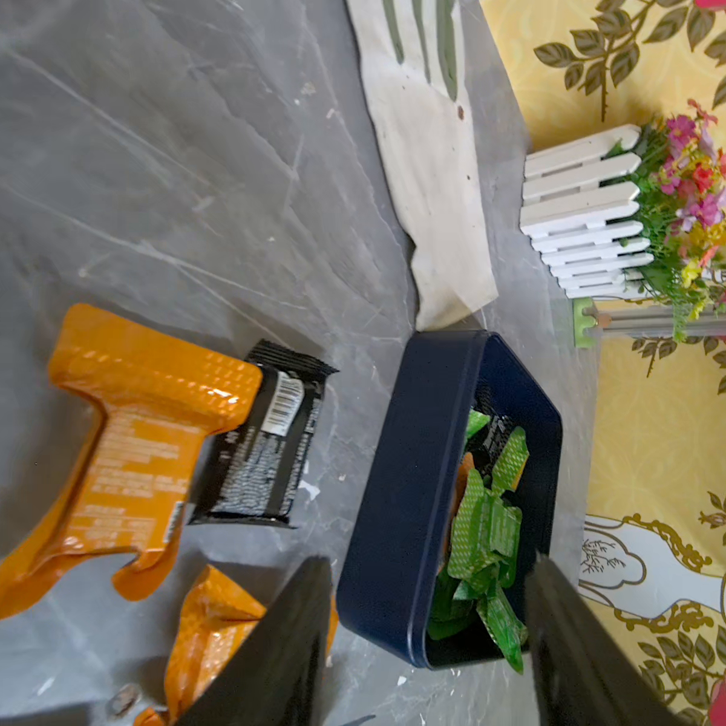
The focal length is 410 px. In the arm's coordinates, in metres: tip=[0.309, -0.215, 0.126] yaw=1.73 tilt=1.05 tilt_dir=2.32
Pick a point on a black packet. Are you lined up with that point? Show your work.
Black packet: pixel (247, 482)
Where the gripper would land if lowered straight down: (198, 500)
Gap right in the image ≈ 0.021 m
Gap up in the image ≈ 0.003 m
Image right, in the arm's axes = (cos(yaw), sin(yaw)) = (cos(1.73), sin(1.73)) = (-0.159, 0.987)
Image up, in the arm's axes = (-sin(yaw), cos(yaw)) = (-0.987, -0.159)
Move = gap right · image right + gap up · image up = 0.021 · (-0.159, 0.987) + 0.003 · (-0.987, -0.159) = (-0.006, 0.020) m
Target = tip + move = (0.309, -0.215) + (-0.006, 0.020) = (0.303, -0.195) m
Length of the move = √((-0.006)² + 0.020²) = 0.021 m
Lined up (within 0.02 m)? 0.021 ≥ 0.02, so no
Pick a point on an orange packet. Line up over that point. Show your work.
Orange packet: pixel (167, 391)
Where the gripper would land if lowered straight down: (198, 500)
Gap right in the image ≈ -0.010 m
Gap up in the image ≈ 0.040 m
Image right, in the arm's axes = (cos(yaw), sin(yaw)) = (cos(1.73), sin(1.73)) = (-0.159, 0.987)
Image up, in the arm's axes = (-sin(yaw), cos(yaw)) = (-0.987, -0.159)
Move = gap right · image right + gap up · image up = -0.010 · (-0.159, 0.987) + 0.040 · (-0.987, -0.159) = (-0.038, -0.016) m
Target = tip + move = (0.309, -0.215) + (-0.038, -0.016) = (0.271, -0.231) m
Length of the move = √((-0.038)² + (-0.016)²) = 0.041 m
Already lined up (within 0.02 m)? 0.041 ≥ 0.02, so no
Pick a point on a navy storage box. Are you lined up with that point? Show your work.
Navy storage box: pixel (401, 525)
Where the gripper would land if lowered straight down: (198, 500)
Gap right in the image ≈ 0.104 m
Gap up in the image ≈ -0.035 m
Image right, in the arm's axes = (cos(yaw), sin(yaw)) = (cos(1.73), sin(1.73)) = (-0.159, 0.987)
Image up, in the arm's axes = (-sin(yaw), cos(yaw)) = (-0.987, -0.159)
Move = gap right · image right + gap up · image up = 0.104 · (-0.159, 0.987) + (-0.035) · (-0.987, -0.159) = (0.018, 0.108) m
Target = tip + move = (0.309, -0.215) + (0.018, 0.108) = (0.327, -0.107) m
Length of the move = √(0.018² + 0.108²) = 0.109 m
Lined up (within 0.02 m)? 0.109 ≥ 0.02, so no
